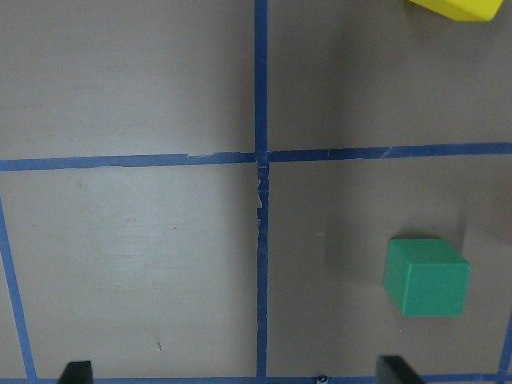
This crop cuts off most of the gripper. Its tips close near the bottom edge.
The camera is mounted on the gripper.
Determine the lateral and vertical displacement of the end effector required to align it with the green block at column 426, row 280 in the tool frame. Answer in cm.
17.3 cm to the right, 2.9 cm down

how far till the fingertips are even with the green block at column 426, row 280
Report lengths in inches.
8.4 in

